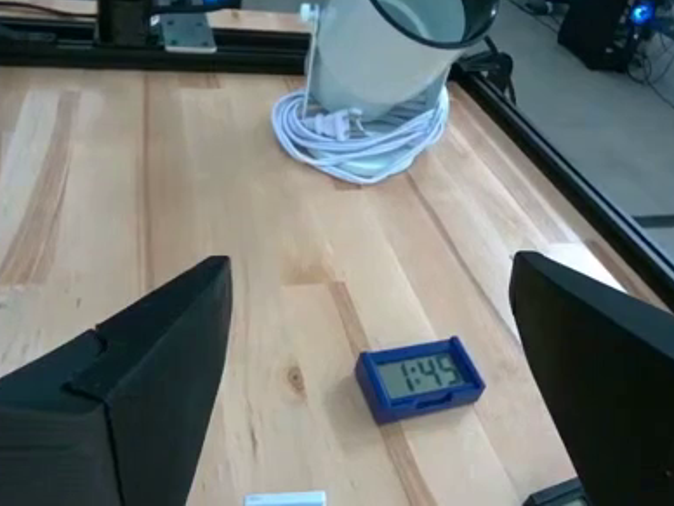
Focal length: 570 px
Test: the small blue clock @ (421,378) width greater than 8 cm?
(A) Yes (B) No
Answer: (B)
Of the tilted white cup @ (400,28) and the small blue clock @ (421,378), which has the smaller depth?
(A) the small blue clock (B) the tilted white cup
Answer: (A)
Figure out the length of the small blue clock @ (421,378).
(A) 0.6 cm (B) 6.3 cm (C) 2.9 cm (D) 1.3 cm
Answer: (B)
